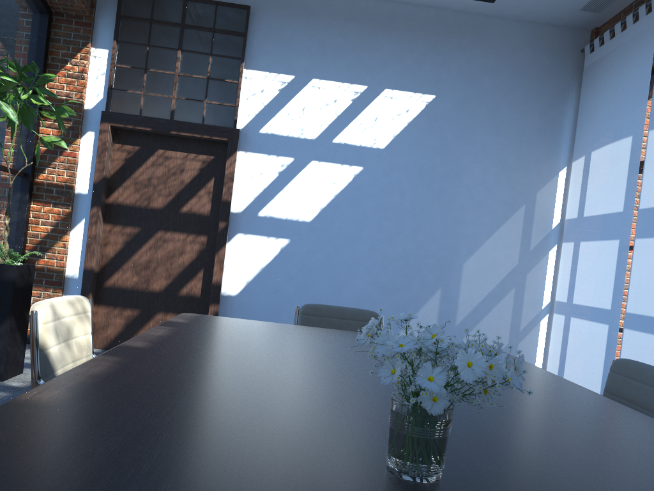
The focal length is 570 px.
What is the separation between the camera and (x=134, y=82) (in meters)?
5.78

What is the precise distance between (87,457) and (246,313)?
16.4ft

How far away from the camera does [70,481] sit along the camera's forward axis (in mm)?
868

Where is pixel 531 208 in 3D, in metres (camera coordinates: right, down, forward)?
(2.20, -0.65, 6.11)

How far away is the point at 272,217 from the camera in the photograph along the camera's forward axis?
594 centimetres

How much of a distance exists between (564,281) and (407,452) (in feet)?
17.6

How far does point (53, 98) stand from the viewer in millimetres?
5729

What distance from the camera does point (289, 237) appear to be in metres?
5.96

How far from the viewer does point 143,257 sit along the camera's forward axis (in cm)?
592

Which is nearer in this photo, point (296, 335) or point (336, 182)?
point (296, 335)

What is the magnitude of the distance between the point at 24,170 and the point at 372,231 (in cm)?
356

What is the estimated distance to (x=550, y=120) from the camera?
610 centimetres

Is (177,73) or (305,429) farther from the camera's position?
(177,73)

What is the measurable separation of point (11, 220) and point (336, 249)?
10.6 feet

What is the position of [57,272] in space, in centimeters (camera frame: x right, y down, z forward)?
(-275, 4, 576)

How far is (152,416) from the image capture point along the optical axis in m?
1.24

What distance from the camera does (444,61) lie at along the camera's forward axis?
19.7ft

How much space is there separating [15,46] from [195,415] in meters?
5.29

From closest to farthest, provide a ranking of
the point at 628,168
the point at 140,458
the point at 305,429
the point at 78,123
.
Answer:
the point at 140,458
the point at 305,429
the point at 628,168
the point at 78,123

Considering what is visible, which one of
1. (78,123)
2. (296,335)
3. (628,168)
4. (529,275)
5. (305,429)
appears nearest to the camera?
(305,429)

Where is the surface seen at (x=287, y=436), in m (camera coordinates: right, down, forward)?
(-0.09, 0.36, 1.21)

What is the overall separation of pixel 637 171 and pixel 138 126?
4.69 m

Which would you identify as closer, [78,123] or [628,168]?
[628,168]
